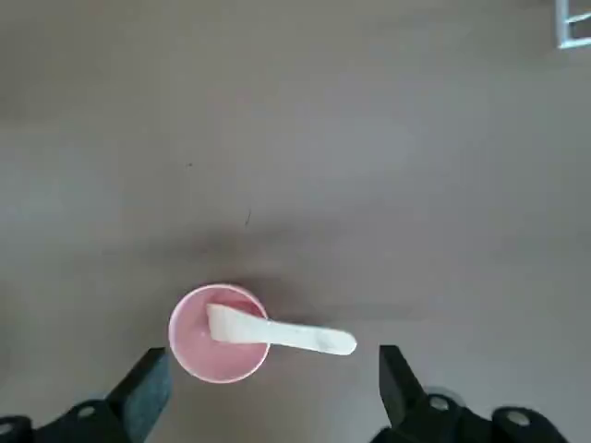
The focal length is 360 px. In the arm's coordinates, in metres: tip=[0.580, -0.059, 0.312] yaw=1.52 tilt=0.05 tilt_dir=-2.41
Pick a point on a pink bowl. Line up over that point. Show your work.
Pink bowl: pixel (214, 362)
Going straight down, the gripper lands at: (299, 246)
Gap right in the image ≈ -0.105 m
Gap up in the image ≈ -0.140 m
Image right, in the arm's axes = (cos(yaw), sin(yaw)) = (cos(1.52), sin(1.52)) = (0.051, 0.999)
Image up, in the arm's axes = (-sin(yaw), cos(yaw)) = (-0.999, 0.051)
Move = gap right × image right + gap up × image up = -0.105 × (0.051, 0.999) + (-0.140) × (-0.999, 0.051) = (0.135, -0.112) m
New position = tip + move = (0.580, -0.059) + (0.135, -0.112) = (0.715, -0.171) m
Distance to move = √(0.135² + (-0.112)²) = 0.175 m
Lined up before the move (within 0.02 m)? 0.175 ≥ 0.02, so no
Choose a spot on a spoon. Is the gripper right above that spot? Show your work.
Spoon: pixel (233, 325)
Going straight down, the gripper lands at: (299, 246)
Gap right in the image ≈ -0.082 m
Gap up in the image ≈ -0.095 m
Image right, in the arm's axes = (cos(yaw), sin(yaw)) = (cos(1.52), sin(1.52)) = (0.051, 0.999)
Image up, in the arm's axes = (-sin(yaw), cos(yaw)) = (-0.999, 0.051)
Move = gap right × image right + gap up × image up = -0.082 × (0.051, 0.999) + (-0.095) × (-0.999, 0.051) = (0.091, -0.087) m
New position = tip + move = (0.580, -0.059) + (0.091, -0.087) = (0.671, -0.146) m
Distance to move = √(0.091² + (-0.087)²) = 0.126 m
Lined up (within 0.02 m)? 0.126 ≥ 0.02, so no
